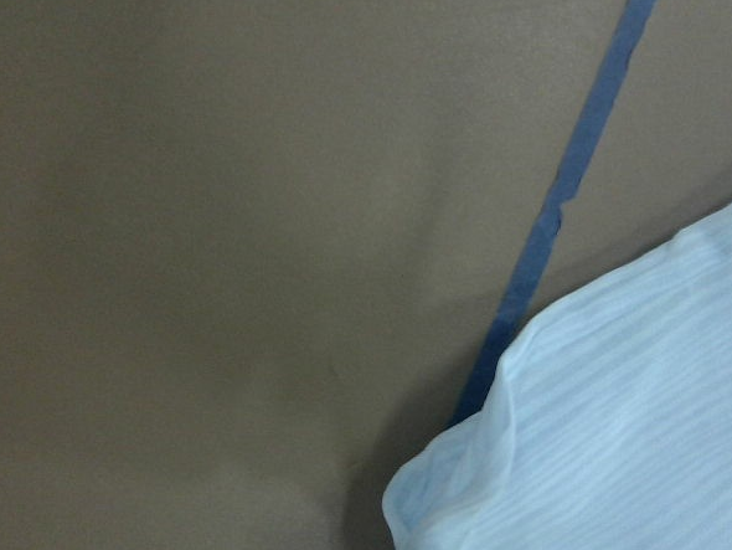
**Question:** Checking: how far is pixel (x=197, y=458) from my camera right now? In centimeters, please.
**Answer:** It's about 17.0 cm away.

**Question:** How far is pixel (x=15, y=389) from where the picture was taken? In centimeters, please.
**Answer:** I'd say 15.7 cm.

**Question:** how far away is pixel (x=426, y=350) from the camera in this shot
In centimeters, please.
**Answer:** 18.4 cm.

